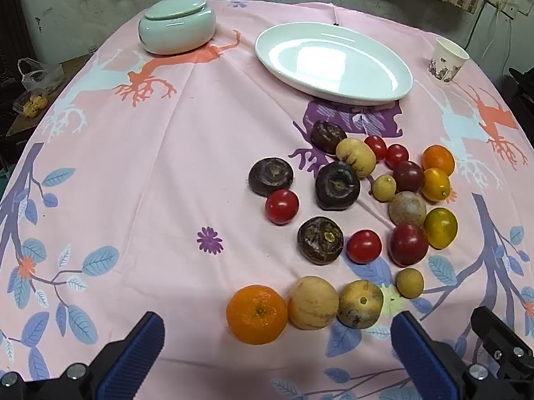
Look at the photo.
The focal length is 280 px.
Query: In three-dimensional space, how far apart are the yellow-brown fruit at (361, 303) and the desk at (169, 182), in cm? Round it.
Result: 22 centimetres.
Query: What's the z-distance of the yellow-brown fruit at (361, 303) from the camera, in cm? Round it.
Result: 21 centimetres.
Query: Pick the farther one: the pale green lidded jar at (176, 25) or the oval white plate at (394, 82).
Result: The oval white plate.
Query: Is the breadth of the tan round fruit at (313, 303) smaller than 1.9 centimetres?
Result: No.
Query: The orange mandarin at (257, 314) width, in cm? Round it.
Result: 5 centimetres.
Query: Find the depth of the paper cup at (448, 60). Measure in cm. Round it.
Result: 36 centimetres.
